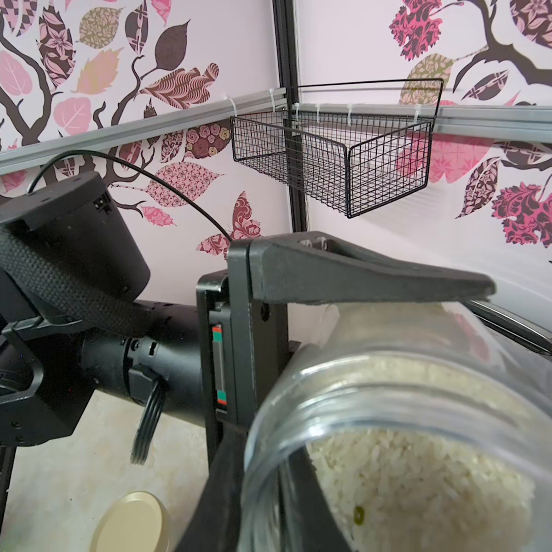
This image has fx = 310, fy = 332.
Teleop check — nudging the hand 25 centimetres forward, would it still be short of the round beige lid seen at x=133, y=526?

No.

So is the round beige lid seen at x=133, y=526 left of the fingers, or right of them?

Left, as far as I can tell.

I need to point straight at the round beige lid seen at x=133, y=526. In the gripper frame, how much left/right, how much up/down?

Move the gripper 14.3 centimetres left and 30.3 centimetres down.

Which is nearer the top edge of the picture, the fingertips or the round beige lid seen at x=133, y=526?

The fingertips are closer to the top edge than the round beige lid seen at x=133, y=526.

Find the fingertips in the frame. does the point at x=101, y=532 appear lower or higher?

The point at x=101, y=532 is lower in the frame.

